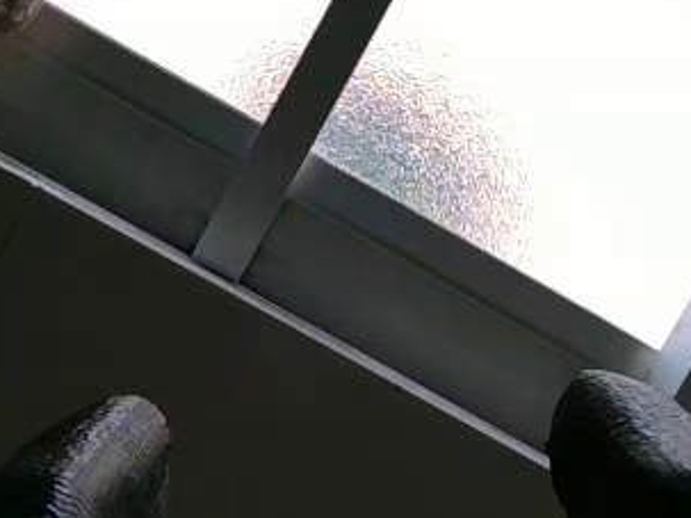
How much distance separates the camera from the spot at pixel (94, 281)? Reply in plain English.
In this image, the depth of the spot at pixel (94, 281) is roughly 266mm.

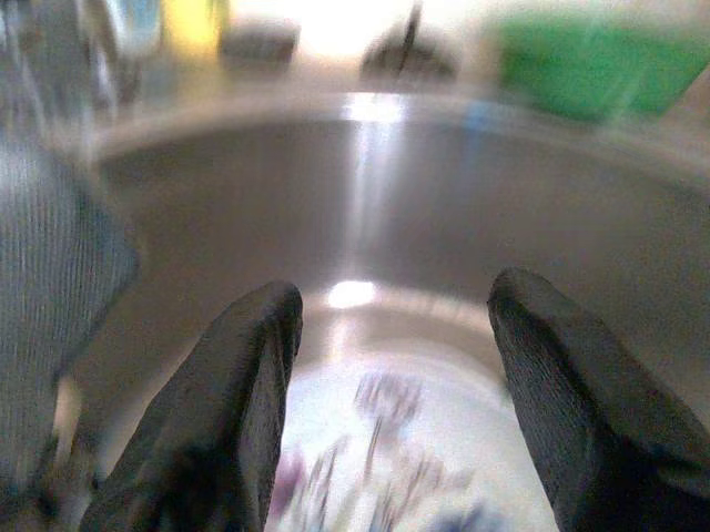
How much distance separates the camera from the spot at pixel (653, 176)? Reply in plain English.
In this image, the depth of the spot at pixel (653, 176) is roughly 248mm.

